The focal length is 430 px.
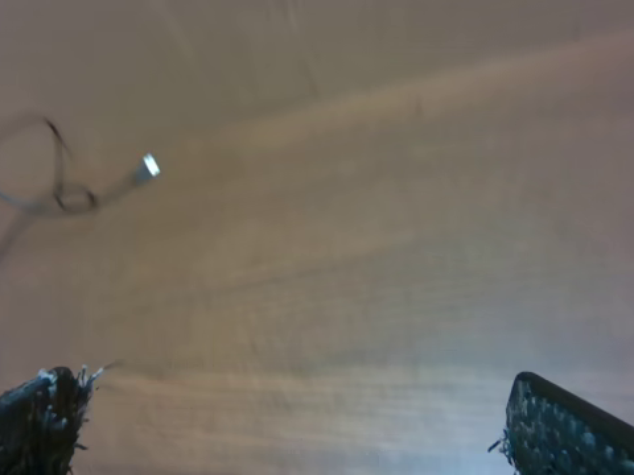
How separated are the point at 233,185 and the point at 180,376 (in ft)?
0.765

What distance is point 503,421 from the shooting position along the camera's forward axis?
0.270m

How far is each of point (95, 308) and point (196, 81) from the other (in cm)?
31.3

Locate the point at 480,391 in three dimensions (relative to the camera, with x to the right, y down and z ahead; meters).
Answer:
(0.107, 0.101, 0.285)

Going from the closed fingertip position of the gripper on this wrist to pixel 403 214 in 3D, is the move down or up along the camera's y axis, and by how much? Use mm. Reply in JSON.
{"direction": "up", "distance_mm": 56}

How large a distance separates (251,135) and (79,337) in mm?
316

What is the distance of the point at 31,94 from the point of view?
1.988 feet

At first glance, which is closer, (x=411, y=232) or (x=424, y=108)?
(x=411, y=232)

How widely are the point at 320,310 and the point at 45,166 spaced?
0.621 meters

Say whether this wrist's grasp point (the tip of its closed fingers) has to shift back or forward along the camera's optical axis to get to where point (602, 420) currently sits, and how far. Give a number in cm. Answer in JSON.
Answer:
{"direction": "back", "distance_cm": 2.4}

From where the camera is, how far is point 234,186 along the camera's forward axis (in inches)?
20.02

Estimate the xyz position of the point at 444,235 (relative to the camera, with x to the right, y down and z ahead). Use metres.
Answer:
(0.108, -0.002, 0.368)

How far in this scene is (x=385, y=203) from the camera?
1.351 feet

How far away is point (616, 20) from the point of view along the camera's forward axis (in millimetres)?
453

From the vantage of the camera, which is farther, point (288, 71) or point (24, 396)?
point (288, 71)

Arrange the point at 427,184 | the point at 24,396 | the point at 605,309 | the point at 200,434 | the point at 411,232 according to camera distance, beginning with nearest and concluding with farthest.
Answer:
1. the point at 24,396
2. the point at 605,309
3. the point at 200,434
4. the point at 411,232
5. the point at 427,184

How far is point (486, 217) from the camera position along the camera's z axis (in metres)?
0.365

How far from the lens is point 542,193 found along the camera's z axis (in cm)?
36.0

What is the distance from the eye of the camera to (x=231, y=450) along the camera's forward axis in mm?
315

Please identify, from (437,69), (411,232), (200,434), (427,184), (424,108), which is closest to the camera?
(200,434)

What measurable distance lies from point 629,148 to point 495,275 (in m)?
0.161

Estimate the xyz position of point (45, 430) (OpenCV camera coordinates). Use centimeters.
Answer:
(-5.0, 3.5, 7.6)

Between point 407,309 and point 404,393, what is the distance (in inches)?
2.58

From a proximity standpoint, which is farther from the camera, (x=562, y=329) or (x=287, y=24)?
(x=287, y=24)

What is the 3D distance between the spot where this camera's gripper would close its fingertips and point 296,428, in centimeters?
23.9

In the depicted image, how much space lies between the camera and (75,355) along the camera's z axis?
0.429 meters

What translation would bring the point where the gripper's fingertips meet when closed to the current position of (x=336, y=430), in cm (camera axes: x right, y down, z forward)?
(1.7, 10.1, 20.5)
